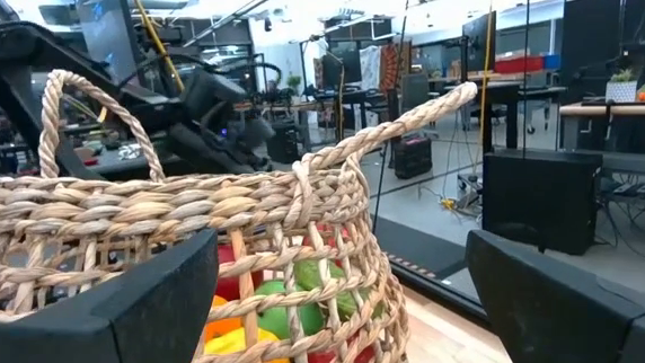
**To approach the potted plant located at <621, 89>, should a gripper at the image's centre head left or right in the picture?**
Right.

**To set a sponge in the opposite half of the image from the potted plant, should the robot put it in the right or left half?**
Left.

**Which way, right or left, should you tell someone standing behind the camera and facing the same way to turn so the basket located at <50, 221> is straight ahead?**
Left.

